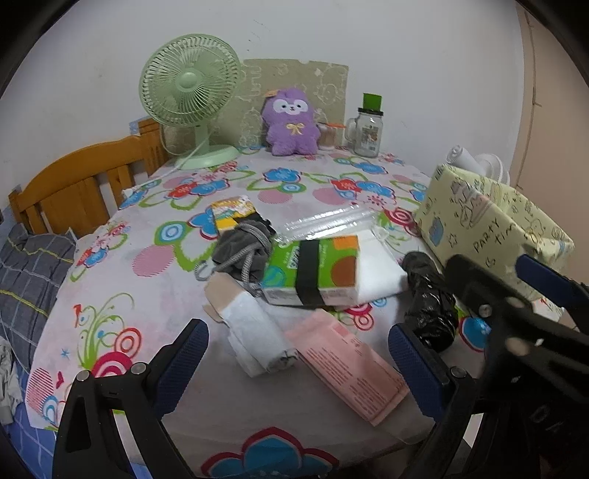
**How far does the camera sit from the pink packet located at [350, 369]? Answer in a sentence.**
I'd estimate 13 cm.

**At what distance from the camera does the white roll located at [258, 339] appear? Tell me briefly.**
15 cm from the camera.

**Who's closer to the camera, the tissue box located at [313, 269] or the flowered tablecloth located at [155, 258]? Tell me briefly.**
The tissue box, I think.

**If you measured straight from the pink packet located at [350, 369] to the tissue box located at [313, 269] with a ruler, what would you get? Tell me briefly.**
About 8 cm, straight-line.

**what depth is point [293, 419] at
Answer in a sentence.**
It's roughly 12 cm from the lens.

